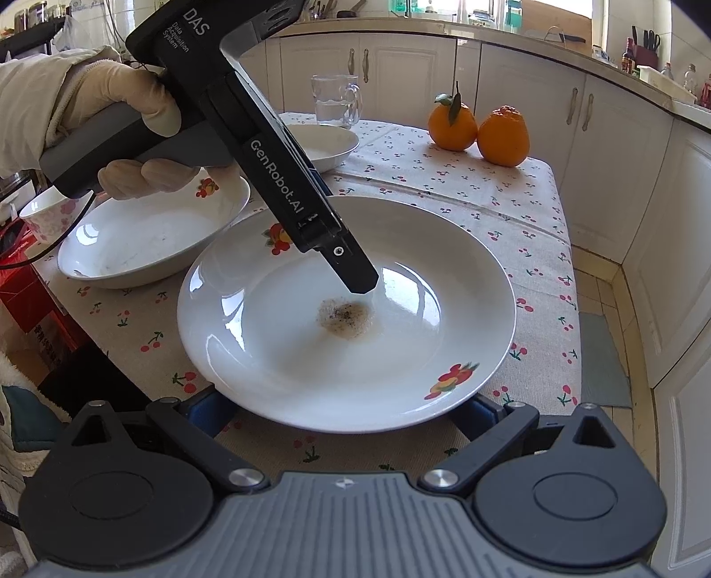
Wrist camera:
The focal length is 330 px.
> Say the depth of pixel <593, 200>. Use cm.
93.0 cm
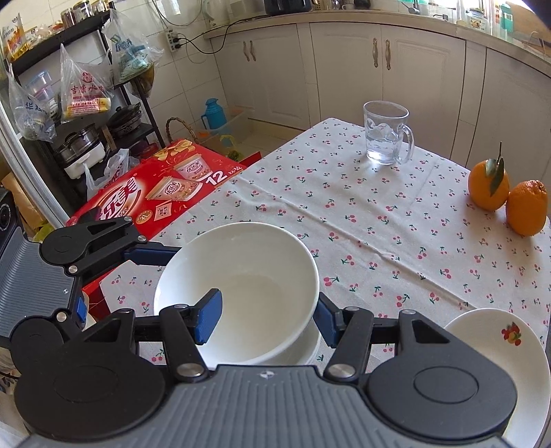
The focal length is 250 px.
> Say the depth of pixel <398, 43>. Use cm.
72.2 cm
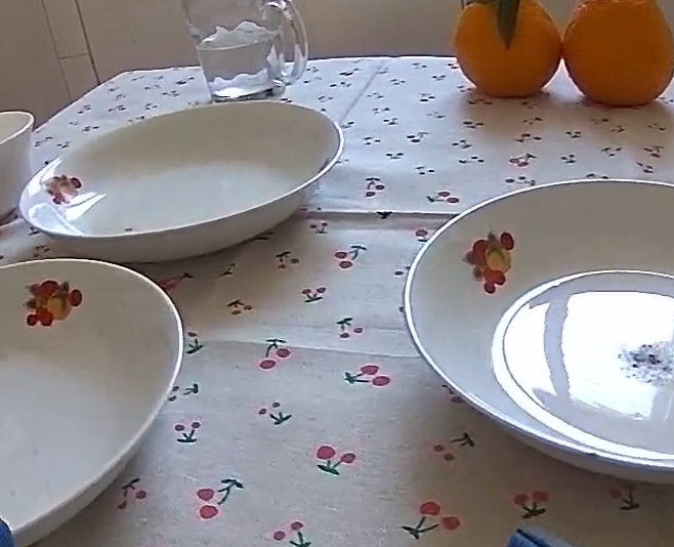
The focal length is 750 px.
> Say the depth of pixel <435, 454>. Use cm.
24.6 cm
